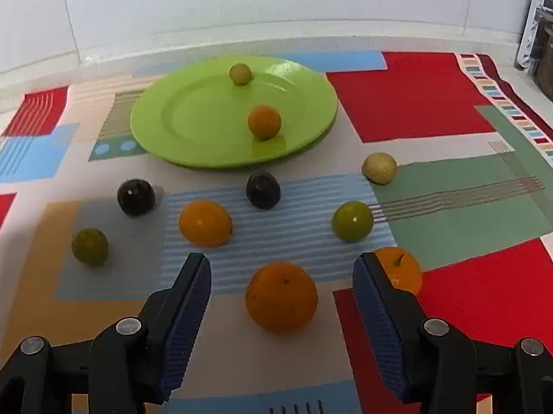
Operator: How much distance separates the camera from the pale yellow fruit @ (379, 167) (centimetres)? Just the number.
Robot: 26.8
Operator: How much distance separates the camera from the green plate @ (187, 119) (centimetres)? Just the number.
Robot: 35.1
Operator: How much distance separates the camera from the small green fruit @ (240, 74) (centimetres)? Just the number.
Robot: 39.4
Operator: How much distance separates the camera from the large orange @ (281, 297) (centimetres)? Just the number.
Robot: 17.1
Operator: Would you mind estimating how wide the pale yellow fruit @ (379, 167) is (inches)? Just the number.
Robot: 1.2
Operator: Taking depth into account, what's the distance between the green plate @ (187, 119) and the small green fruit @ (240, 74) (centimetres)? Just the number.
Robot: 8.9
